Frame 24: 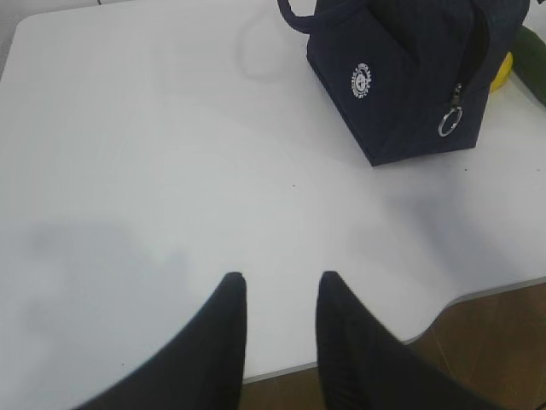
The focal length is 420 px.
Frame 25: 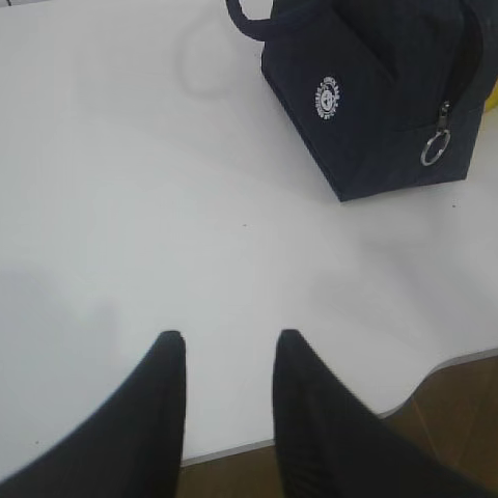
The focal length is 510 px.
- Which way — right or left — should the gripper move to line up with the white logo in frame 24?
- Right.
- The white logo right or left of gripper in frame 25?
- Right.
